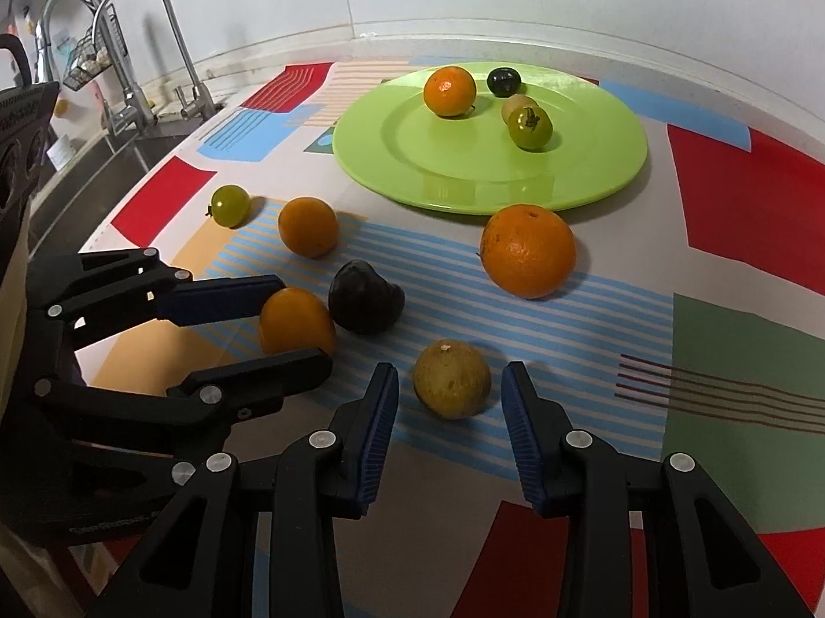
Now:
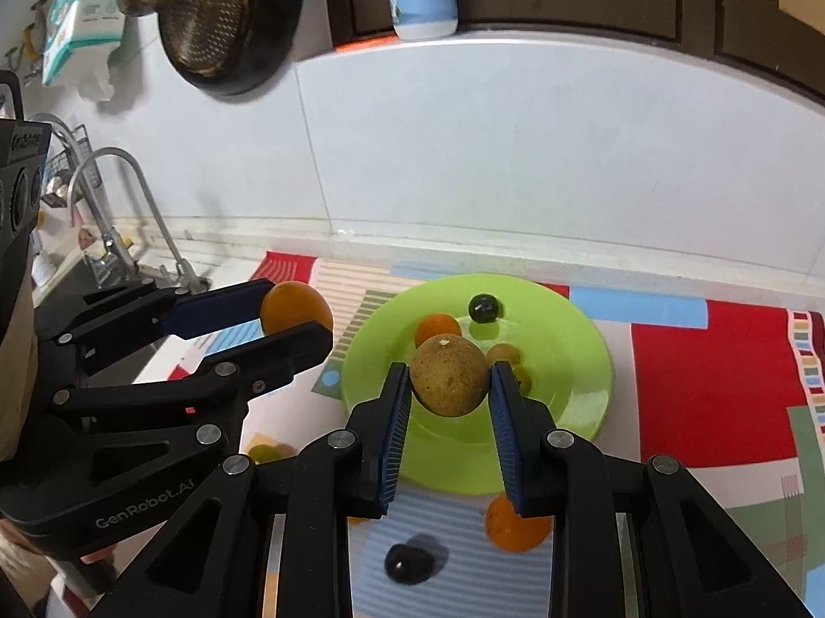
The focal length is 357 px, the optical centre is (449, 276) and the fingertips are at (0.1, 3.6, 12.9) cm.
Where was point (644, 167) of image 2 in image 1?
out of view
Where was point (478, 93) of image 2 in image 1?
out of view
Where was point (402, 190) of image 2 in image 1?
out of view
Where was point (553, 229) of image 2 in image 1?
[581, 23]
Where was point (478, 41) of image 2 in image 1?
out of view
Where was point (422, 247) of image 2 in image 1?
[444, 37]
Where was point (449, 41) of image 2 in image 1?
out of view
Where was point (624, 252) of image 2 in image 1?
[657, 56]
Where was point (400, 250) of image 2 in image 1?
[422, 42]
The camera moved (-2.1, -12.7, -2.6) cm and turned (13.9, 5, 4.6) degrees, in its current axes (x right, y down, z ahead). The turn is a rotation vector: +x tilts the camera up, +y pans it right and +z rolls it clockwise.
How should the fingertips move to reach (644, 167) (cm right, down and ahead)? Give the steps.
Match in image 1: out of view, so can't triangulate
Depth by eye ≈ 27.0 cm
Right of the camera ≈ 17.2 cm
Down from the camera ≈ -9.6 cm
From the fingertips = (right, down, depth) − fingertips = (17.2, -9.6, 27.0) − (0.1, 3.6, 12.9) = (17.1, -13.2, 14.1) cm
Would the fingertips close on that exact spot? no
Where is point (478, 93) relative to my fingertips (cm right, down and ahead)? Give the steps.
Match in image 1: out of view, so can't triangulate
Depth by eye ≈ 27.1 cm
Right of the camera ≈ 2.4 cm
Down from the camera ≈ -15.3 cm
From the fingertips = (right, down, depth) − fingertips = (2.4, -15.3, 27.1) − (0.1, 3.6, 12.9) = (2.3, -18.9, 14.2) cm
Would the fingertips close on that exact spot? no
